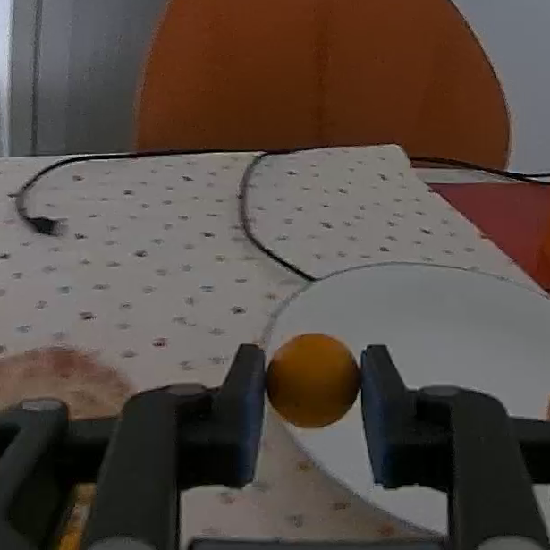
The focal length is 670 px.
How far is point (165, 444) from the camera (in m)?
0.084
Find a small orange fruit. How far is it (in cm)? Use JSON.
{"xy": [314, 379], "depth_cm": 13.6}
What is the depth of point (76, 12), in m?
1.557
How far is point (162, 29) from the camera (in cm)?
68.1
